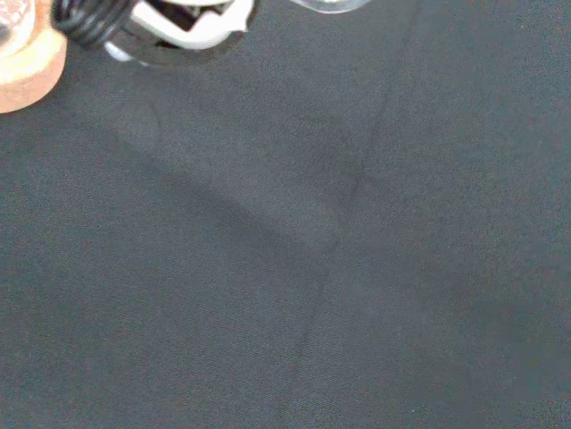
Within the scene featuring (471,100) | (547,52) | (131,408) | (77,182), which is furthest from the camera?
(547,52)

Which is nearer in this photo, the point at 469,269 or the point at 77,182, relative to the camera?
the point at 77,182

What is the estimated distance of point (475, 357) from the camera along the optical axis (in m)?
0.348

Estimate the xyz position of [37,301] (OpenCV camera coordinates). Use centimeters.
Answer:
(-11.6, 4.0, 25.4)

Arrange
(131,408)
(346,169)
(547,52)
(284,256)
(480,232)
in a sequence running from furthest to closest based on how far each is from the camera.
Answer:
(547,52)
(480,232)
(346,169)
(284,256)
(131,408)

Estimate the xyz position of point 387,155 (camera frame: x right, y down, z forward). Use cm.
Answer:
(6.7, -4.1, 36.9)

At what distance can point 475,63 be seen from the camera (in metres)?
0.435

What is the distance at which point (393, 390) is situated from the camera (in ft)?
1.041

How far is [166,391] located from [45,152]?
133 mm

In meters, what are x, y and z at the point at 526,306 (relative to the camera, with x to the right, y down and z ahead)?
(0.165, 0.063, 0.380)

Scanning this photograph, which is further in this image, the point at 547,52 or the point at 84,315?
the point at 547,52

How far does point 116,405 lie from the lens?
0.834 feet

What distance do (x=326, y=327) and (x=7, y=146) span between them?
0.629 feet

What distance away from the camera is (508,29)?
0.467m

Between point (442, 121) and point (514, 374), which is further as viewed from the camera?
point (442, 121)

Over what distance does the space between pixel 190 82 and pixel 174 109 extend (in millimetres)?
22

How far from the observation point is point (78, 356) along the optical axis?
0.834 feet

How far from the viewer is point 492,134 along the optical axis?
1.374 feet

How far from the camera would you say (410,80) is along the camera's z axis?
40.0cm

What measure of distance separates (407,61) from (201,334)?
0.252m

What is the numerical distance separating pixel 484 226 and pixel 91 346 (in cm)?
27.0

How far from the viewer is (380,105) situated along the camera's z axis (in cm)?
38.0

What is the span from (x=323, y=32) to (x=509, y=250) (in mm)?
202
